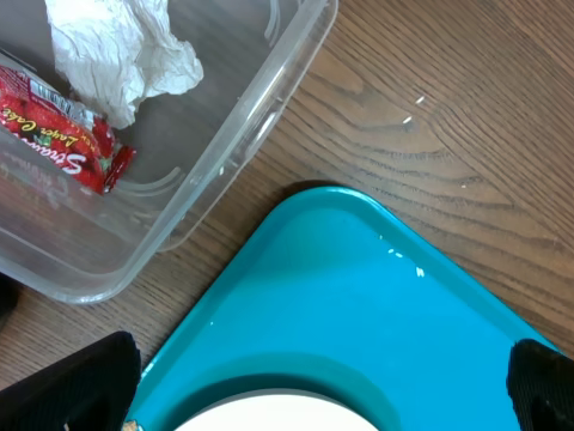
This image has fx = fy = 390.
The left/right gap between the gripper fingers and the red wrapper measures 13.5 centimetres left.
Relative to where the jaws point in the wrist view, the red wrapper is 3.1 centimetres up.
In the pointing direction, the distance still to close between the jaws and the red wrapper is 12.1 centimetres.
